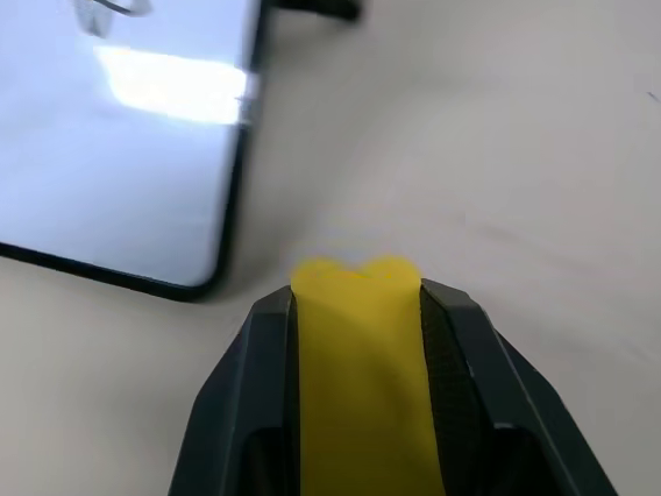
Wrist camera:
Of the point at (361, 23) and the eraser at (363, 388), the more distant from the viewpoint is the point at (361, 23).
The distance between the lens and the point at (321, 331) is 3.6 inches.
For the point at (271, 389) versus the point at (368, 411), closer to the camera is the point at (271, 389).
